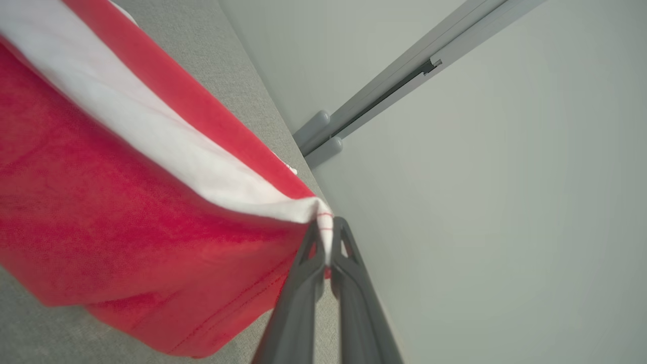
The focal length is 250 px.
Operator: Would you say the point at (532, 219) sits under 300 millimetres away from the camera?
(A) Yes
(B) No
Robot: (B) No
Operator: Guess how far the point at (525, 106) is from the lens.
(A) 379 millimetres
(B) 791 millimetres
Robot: (A) 379 millimetres
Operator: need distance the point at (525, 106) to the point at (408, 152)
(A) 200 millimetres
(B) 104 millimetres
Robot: (A) 200 millimetres
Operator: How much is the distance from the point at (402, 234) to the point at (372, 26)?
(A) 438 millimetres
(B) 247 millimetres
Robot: (A) 438 millimetres
